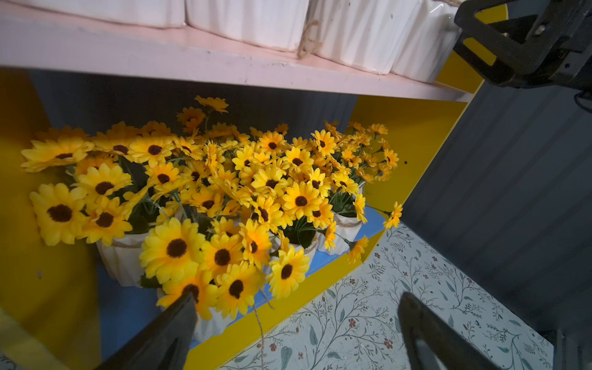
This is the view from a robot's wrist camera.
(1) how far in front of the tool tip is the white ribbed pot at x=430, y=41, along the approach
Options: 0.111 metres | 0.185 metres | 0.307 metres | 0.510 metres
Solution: 0.185 metres
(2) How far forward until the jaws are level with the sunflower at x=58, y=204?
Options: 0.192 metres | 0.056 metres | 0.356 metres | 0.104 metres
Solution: 0.056 metres
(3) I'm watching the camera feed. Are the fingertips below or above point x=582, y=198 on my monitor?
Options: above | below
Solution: below
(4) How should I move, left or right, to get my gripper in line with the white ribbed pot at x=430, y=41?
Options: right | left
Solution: right
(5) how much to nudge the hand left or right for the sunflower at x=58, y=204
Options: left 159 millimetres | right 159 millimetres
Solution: left 159 millimetres
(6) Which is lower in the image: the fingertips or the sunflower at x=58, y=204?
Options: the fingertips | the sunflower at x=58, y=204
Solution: the fingertips
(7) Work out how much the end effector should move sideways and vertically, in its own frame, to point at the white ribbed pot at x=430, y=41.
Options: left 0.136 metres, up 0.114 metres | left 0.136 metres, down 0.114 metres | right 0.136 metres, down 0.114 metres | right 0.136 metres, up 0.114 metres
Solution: right 0.136 metres, up 0.114 metres
